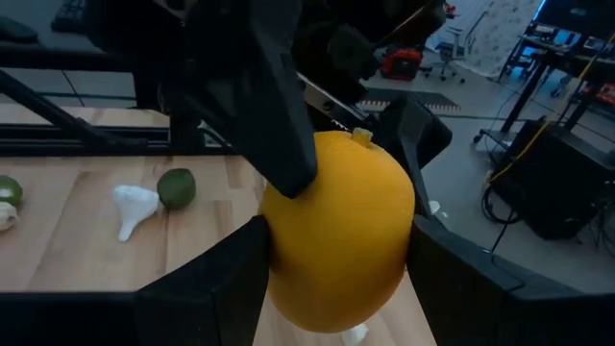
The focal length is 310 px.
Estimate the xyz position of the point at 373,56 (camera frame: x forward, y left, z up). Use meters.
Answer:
(0.168, -0.034, 0.064)

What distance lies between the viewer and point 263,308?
37.2 cm

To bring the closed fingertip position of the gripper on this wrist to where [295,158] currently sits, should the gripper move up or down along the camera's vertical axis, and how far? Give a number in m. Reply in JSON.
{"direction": "up", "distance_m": 0.023}

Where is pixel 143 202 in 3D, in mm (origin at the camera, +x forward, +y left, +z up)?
(416, 224, -36)

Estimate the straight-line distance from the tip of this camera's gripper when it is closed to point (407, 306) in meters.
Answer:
0.362

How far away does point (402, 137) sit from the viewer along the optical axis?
0.486 feet

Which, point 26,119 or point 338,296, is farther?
point 26,119

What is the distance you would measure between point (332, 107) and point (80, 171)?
508mm

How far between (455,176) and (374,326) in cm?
235.7

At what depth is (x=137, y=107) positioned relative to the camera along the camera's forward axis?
2.259 ft

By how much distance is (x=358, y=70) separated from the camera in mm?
168

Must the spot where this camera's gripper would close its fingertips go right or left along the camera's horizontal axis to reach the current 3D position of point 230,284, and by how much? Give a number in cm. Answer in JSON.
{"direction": "left", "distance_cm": 2.8}

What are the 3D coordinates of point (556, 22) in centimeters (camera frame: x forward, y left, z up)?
(238.4, -189.6, 117.6)

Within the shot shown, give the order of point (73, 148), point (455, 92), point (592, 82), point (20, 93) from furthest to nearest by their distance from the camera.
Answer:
point (455, 92) > point (592, 82) > point (73, 148) > point (20, 93)

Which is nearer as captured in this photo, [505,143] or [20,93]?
[20,93]

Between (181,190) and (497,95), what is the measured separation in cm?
523.7

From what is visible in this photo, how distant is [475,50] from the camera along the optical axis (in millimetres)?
5032

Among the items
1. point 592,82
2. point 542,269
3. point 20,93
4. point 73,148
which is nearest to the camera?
point 20,93

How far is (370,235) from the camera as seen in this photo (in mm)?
88

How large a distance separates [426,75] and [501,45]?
1479 millimetres

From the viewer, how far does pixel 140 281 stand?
14.53 inches

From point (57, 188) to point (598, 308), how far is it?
0.589m

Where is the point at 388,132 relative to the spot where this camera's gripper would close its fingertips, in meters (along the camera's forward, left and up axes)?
(0.043, -0.027, 0.039)

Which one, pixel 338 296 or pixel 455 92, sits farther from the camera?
pixel 455 92

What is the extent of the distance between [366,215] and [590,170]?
7.514 ft

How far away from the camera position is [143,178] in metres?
0.514

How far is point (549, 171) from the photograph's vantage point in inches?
76.63
